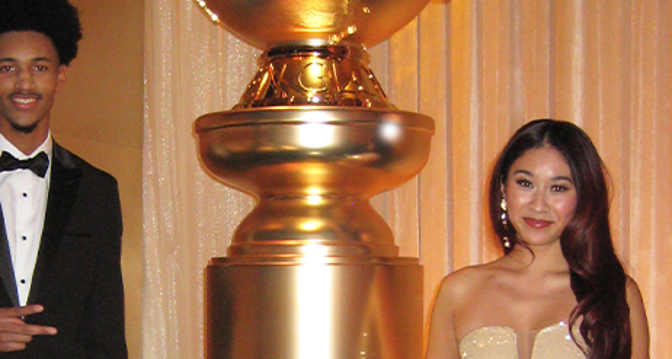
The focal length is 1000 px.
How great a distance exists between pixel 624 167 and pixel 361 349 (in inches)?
40.2

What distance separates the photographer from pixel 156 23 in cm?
307

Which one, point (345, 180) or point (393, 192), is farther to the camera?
point (393, 192)

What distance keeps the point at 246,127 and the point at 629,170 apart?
1138 mm

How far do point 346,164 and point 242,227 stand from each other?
0.32 metres

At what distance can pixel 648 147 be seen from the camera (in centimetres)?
274

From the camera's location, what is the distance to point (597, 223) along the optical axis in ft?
7.40

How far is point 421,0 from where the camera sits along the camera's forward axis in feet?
7.47

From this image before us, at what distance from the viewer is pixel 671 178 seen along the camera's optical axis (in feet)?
8.92

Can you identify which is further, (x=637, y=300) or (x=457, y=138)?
(x=457, y=138)

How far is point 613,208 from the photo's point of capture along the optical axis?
2.75 metres

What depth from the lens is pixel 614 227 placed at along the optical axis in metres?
2.73

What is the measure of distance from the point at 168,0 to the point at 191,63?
0.21 metres

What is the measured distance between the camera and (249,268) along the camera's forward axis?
2186mm

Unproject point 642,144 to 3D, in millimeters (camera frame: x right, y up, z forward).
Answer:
(813, 94, 2740)

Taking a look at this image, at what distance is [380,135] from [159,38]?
1.16m

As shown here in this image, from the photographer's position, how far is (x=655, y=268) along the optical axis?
271 centimetres

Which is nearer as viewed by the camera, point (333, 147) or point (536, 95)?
point (333, 147)

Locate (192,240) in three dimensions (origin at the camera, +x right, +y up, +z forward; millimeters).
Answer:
(-438, -187, 3032)

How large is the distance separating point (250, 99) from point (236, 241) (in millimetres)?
334

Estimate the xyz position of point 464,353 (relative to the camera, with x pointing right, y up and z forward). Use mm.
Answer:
(289, -395, 2297)
